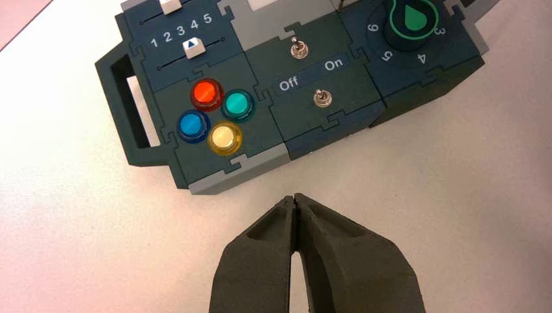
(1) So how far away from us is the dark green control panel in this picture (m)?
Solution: About 0.270 m from the camera.
